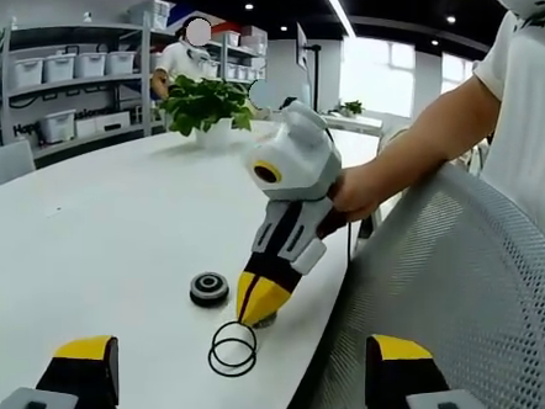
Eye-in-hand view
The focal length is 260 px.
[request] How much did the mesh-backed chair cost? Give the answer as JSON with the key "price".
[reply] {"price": "cannot tell from the photo"}
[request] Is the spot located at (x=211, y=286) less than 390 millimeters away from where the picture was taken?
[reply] yes
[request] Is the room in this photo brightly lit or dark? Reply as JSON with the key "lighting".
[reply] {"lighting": "brightly lit"}
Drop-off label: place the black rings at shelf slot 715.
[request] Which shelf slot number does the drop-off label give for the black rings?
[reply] The label gives shelf slot 715.
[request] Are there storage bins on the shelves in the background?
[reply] Yes, there are.
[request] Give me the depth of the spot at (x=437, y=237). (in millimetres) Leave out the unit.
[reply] 222
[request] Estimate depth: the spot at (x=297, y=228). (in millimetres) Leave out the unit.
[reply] 232
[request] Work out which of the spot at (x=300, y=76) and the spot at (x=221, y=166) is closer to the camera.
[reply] spot at (x=221, y=166)
